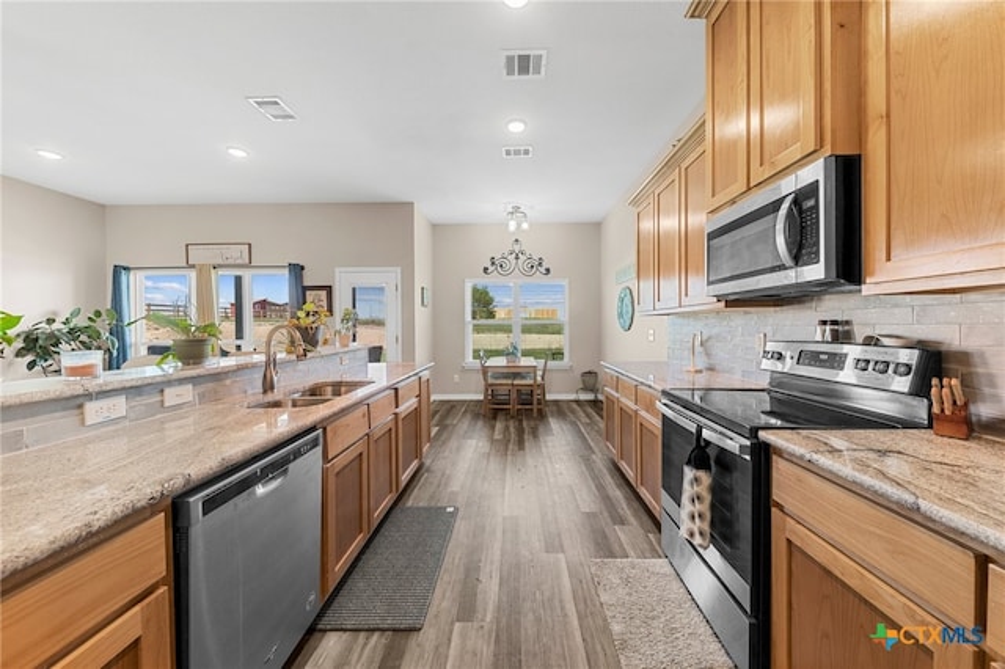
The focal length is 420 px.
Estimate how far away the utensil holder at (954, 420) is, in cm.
118.3
